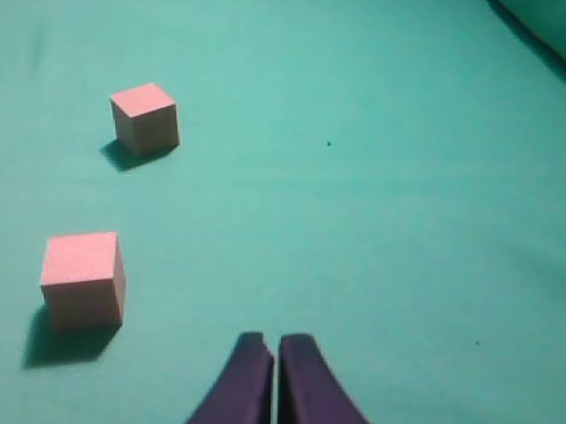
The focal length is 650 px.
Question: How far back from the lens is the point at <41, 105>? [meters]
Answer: approx. 0.425 m

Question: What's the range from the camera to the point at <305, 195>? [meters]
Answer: approx. 0.356 m

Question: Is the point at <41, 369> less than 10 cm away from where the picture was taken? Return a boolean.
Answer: false

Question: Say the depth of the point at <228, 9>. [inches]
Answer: approx. 21.4 in

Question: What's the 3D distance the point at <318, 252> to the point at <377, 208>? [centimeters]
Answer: approx. 4.7 cm

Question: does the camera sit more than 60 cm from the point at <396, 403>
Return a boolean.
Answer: false

